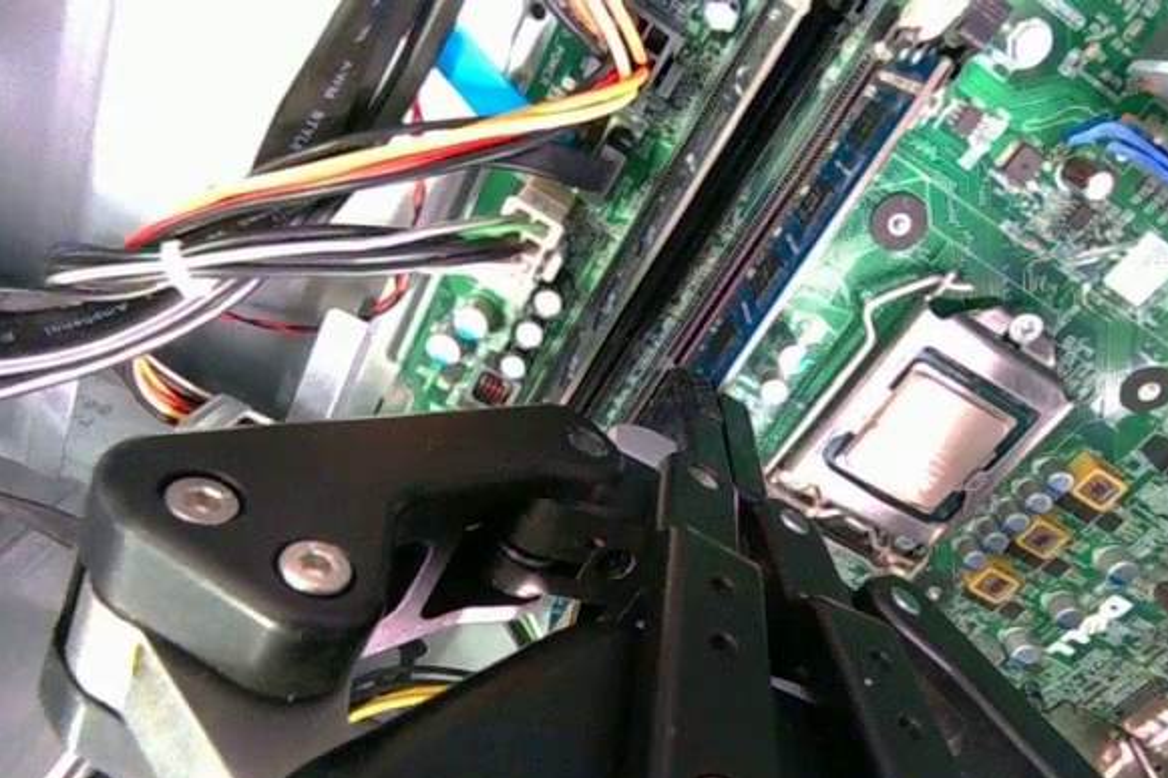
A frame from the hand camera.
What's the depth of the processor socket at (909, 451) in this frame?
19 centimeters
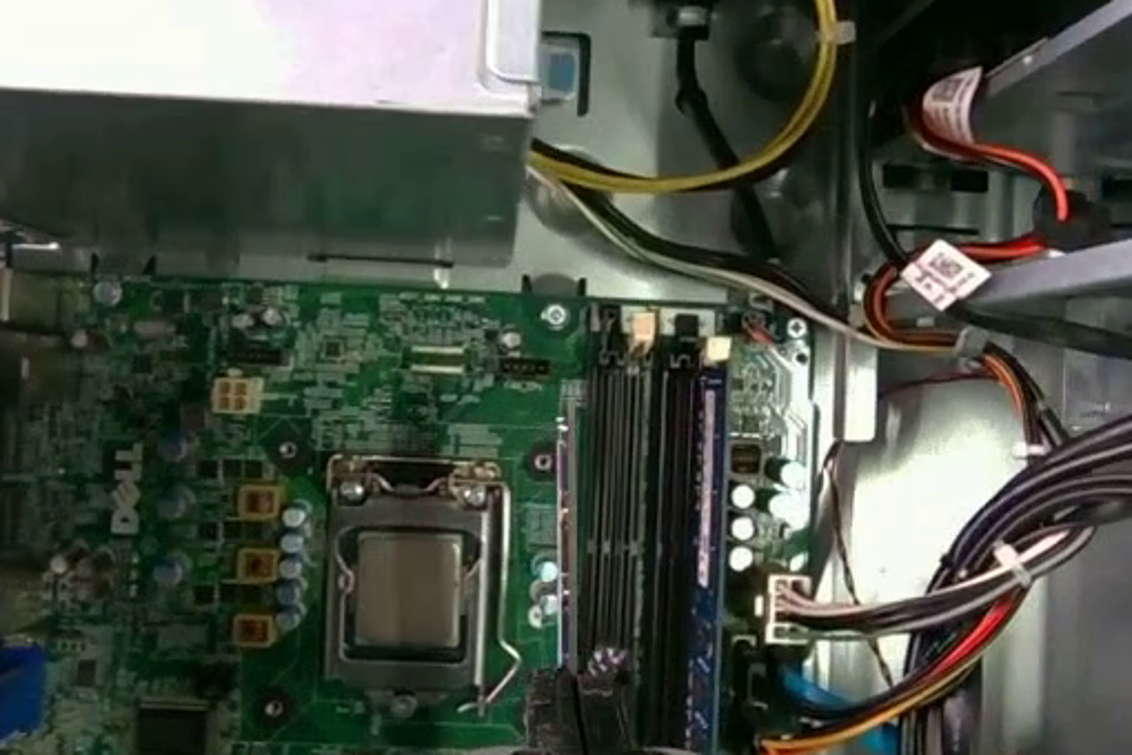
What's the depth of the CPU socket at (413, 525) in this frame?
25 centimeters
